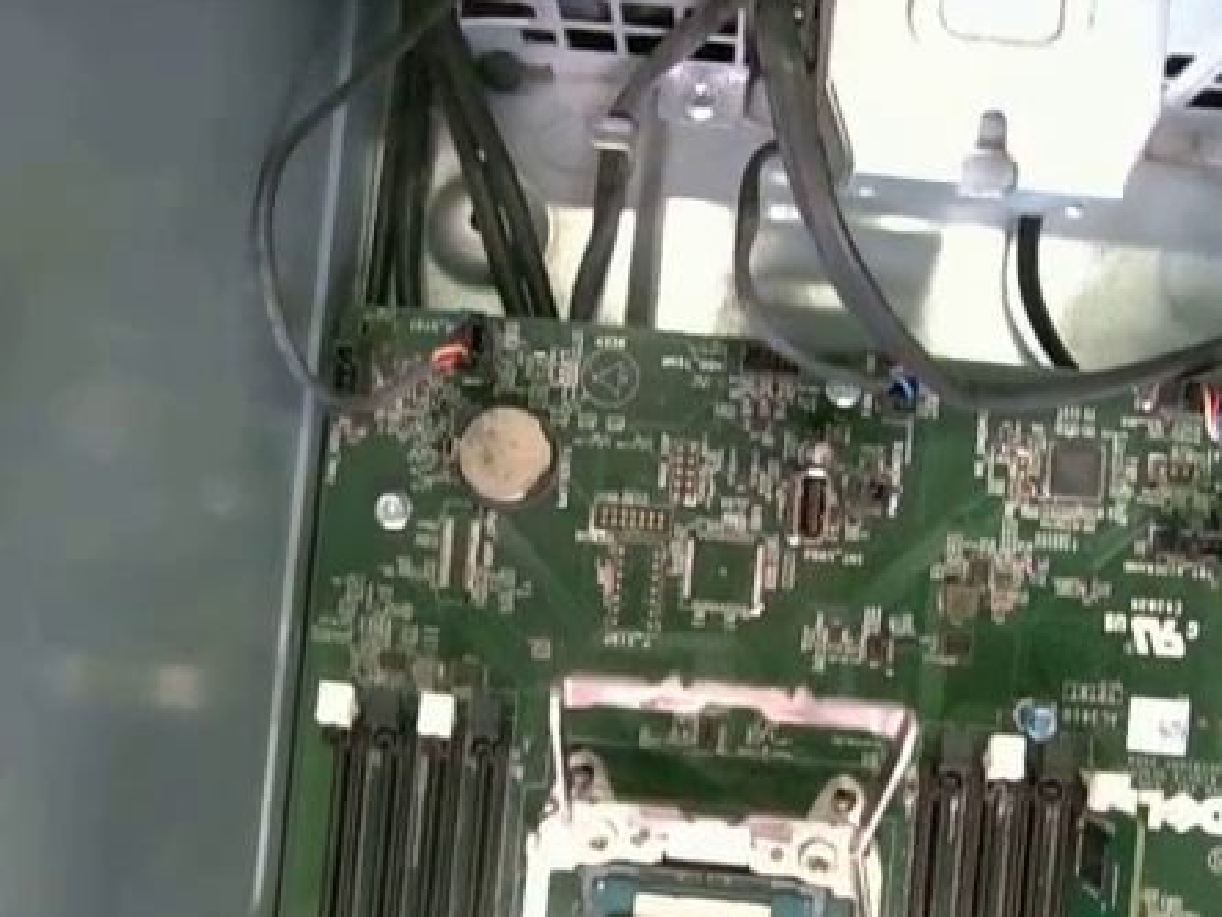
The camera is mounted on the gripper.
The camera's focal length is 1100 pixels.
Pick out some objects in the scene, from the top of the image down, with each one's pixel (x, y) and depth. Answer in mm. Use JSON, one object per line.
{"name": "black cable", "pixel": [494, 183], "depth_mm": 247}
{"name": "black cable", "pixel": [414, 191], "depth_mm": 252}
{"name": "black cable", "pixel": [1027, 238], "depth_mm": 240}

